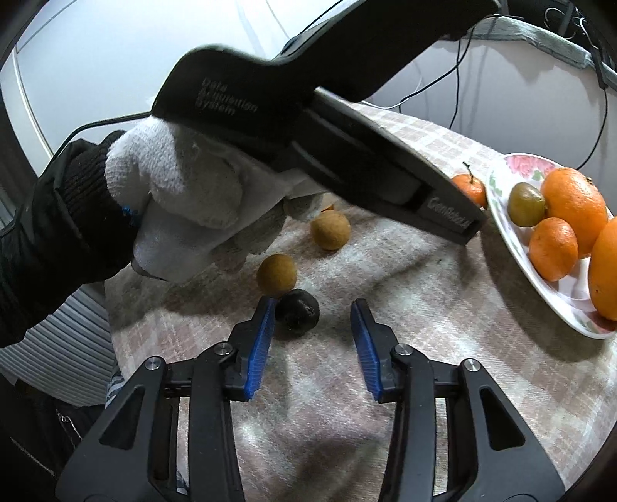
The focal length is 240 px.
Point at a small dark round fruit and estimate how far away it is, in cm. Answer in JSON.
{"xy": [296, 309], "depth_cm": 11.7}
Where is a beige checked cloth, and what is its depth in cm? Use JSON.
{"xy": [313, 436], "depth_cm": 9.0}
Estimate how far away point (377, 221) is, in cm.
17.5
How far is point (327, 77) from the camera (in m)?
0.05
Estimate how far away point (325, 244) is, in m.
0.16
